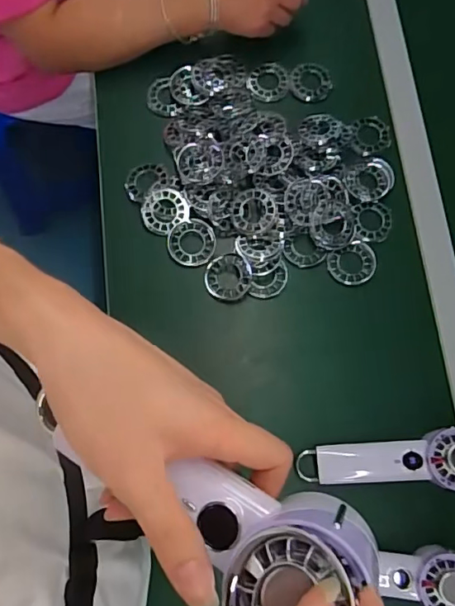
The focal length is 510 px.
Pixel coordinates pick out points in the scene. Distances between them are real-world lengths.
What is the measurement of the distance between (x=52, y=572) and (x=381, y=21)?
1.48 meters

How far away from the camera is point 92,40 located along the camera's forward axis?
0.69m

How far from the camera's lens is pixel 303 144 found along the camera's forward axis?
2.233 feet

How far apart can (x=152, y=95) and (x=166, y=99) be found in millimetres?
20

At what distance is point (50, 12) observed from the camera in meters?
0.67

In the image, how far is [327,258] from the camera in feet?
2.12

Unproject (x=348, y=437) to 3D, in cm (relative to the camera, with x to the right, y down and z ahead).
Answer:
(13.5, 15.1, 56.9)

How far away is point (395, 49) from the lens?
1.38 metres

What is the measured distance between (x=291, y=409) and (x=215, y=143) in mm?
349

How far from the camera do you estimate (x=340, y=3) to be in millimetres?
1393

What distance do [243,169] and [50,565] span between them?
1.642 feet

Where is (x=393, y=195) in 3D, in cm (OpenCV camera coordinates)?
(21.4, -13.9, 67.0)

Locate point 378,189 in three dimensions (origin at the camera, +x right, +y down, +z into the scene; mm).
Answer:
(195, -146, 670)

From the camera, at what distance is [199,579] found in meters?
0.20

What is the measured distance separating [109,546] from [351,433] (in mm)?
306

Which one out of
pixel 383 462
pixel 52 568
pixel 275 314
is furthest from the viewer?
pixel 275 314

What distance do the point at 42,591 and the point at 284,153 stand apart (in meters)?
0.55

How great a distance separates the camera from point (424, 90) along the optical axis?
4.255ft

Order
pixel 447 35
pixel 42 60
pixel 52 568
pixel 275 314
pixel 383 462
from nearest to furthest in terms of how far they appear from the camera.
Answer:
pixel 52 568, pixel 383 462, pixel 275 314, pixel 42 60, pixel 447 35

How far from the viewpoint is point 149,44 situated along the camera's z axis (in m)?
0.70

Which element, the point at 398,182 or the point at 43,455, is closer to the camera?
the point at 43,455

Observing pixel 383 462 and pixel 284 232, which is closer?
pixel 383 462
